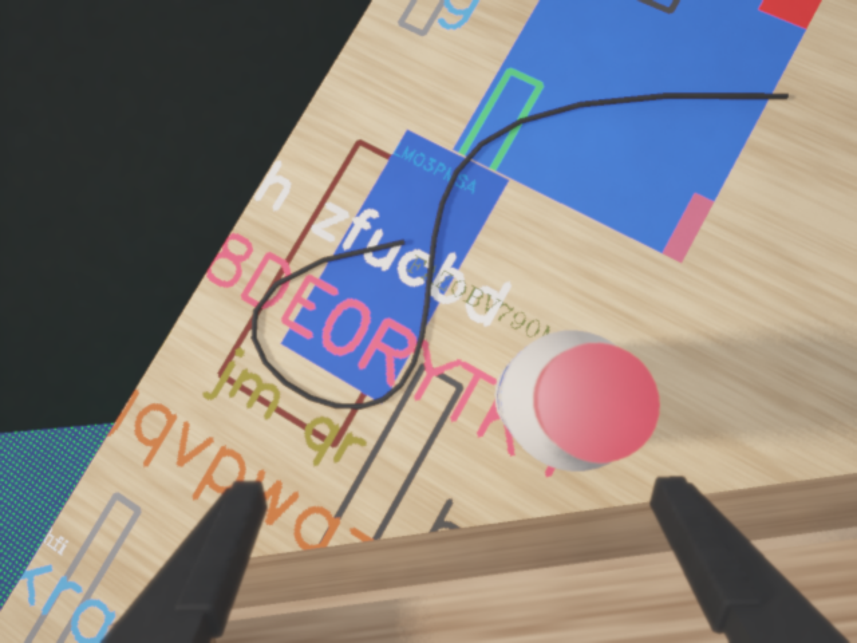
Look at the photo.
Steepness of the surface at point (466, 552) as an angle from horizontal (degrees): 90
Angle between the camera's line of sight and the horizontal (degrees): 81
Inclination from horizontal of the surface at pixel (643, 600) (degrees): 0
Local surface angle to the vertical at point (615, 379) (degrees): 90
